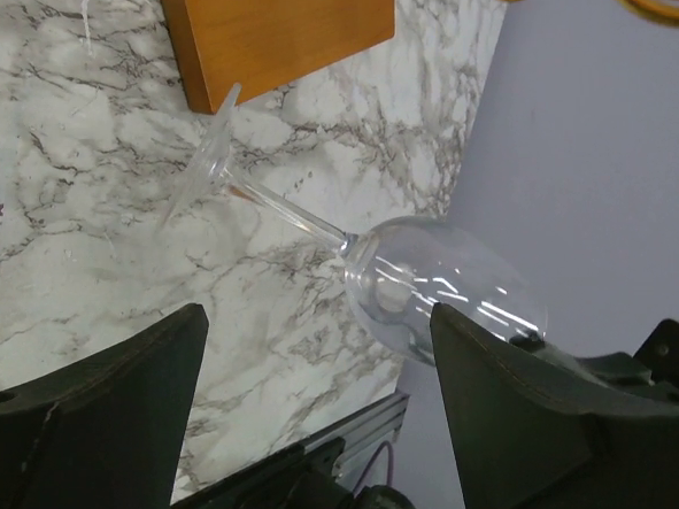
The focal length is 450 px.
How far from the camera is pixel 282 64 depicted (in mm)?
281

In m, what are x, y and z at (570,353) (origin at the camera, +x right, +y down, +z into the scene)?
(0.325, 0.139, 0.629)

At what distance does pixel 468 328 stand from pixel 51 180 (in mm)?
197

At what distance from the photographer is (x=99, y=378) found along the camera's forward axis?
8.5cm

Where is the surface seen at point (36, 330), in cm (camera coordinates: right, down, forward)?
(-15.0, 3.7, 21.9)

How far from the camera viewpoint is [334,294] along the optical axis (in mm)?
465

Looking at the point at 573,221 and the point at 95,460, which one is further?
the point at 573,221

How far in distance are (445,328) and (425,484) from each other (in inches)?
28.29

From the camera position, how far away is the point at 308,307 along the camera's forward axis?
1.402 feet

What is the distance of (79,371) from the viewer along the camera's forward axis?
0.291 feet

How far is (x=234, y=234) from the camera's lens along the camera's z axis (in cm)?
31.9

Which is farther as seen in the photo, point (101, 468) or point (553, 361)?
point (553, 361)

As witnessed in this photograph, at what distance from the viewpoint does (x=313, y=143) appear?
36.4 cm

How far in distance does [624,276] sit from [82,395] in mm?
677

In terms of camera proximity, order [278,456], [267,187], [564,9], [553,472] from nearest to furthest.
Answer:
[553,472], [267,187], [278,456], [564,9]

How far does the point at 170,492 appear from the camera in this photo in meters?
0.117

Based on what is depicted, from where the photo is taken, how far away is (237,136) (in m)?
0.294

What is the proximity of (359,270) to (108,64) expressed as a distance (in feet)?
0.509

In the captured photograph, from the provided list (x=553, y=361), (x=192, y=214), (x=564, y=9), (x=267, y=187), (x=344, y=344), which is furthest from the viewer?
(x=564, y=9)

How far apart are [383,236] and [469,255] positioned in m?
0.041

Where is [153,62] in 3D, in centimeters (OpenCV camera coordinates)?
(-9.7, -10.0, 23.2)

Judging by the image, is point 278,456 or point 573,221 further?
point 573,221

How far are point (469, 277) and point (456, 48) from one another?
0.445 meters
